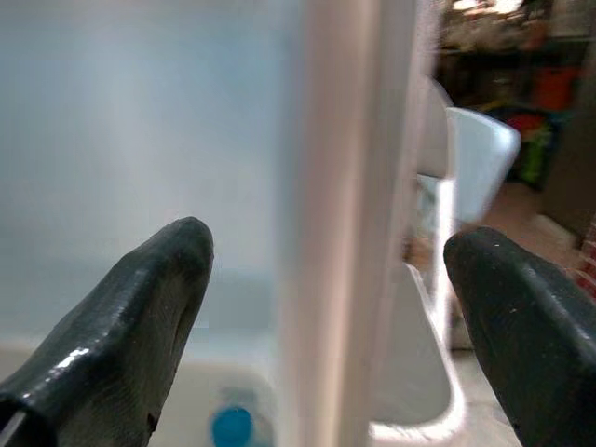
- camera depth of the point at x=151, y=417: 0.069 metres
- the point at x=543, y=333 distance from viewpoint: 0.063 metres
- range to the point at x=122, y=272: 0.069 metres
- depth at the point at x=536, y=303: 0.066 metres
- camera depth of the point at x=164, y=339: 0.070 metres
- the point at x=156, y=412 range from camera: 0.071 metres
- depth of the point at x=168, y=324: 0.072 metres
